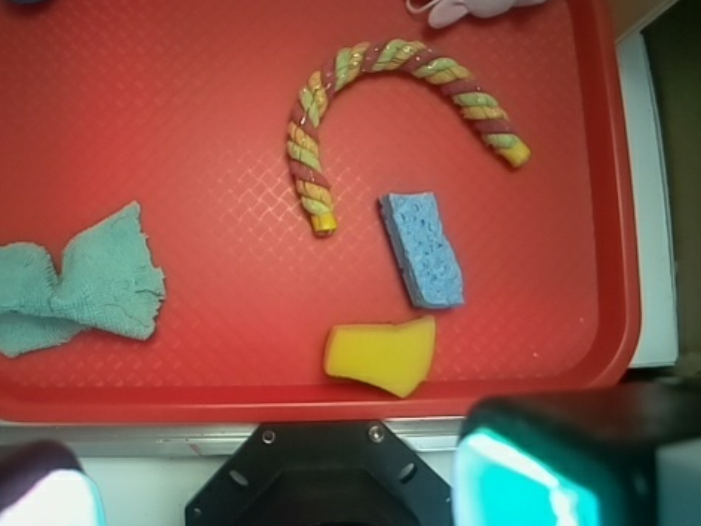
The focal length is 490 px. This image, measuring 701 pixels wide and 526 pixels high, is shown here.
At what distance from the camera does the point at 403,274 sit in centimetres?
29.0

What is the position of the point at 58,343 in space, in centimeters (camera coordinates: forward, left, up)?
(25.8, 16.7, -4.5)

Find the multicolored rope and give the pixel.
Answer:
(396, 57)

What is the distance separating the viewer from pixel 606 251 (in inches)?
12.30

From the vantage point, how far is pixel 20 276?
24.8 centimetres

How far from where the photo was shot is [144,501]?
25.6 cm

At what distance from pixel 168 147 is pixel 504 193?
205 millimetres

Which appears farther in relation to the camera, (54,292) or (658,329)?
(658,329)

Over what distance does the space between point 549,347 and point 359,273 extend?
12.3 centimetres

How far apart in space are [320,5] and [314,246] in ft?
0.502

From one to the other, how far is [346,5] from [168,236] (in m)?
0.182

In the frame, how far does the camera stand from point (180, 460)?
262 mm

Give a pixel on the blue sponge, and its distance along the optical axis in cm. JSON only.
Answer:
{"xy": [423, 249], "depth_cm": 28.3}

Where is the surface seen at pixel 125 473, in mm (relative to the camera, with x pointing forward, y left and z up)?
(256, 127, -120)

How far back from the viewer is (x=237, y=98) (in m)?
0.295

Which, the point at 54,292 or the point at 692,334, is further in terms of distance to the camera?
the point at 692,334

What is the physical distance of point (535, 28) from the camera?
0.330 m

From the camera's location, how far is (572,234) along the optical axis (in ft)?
1.035
